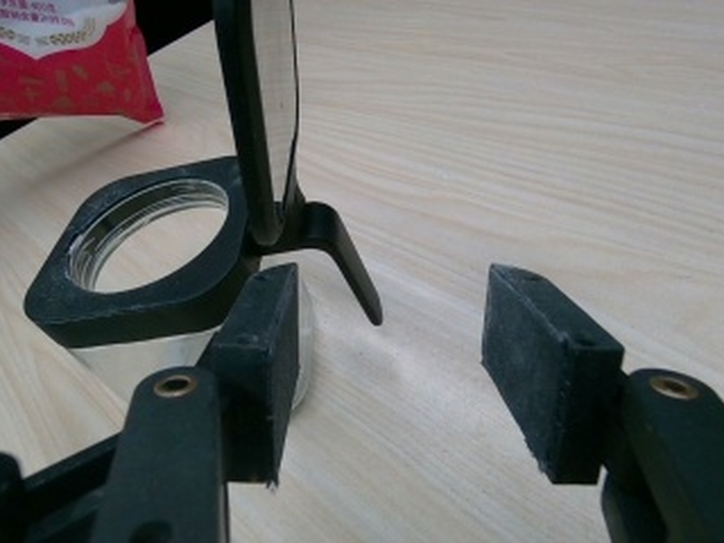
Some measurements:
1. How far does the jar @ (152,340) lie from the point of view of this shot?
14.7 centimeters
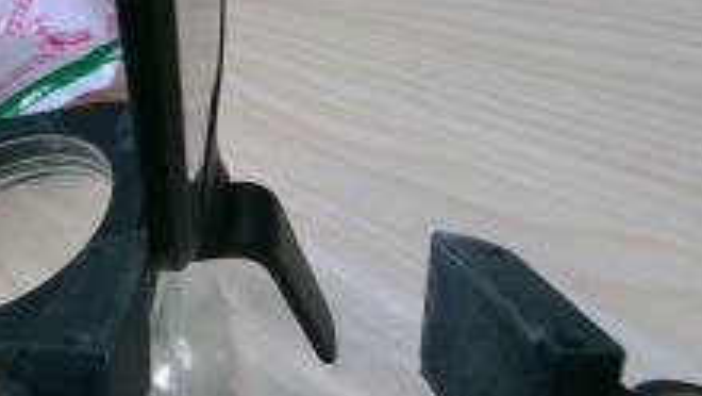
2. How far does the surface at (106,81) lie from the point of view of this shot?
27.1 centimeters
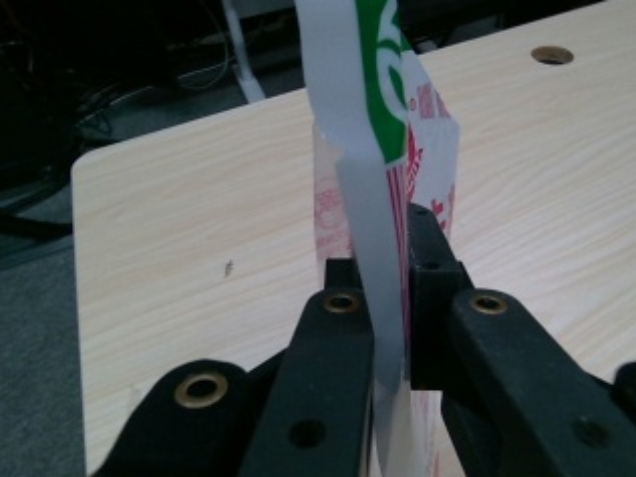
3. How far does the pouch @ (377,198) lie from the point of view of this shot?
6.9 centimeters
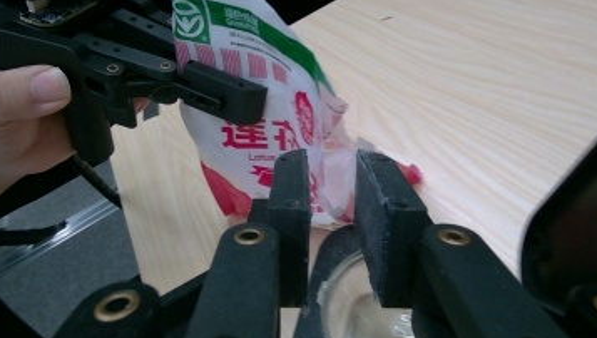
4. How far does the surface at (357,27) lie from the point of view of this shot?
46.3 centimeters
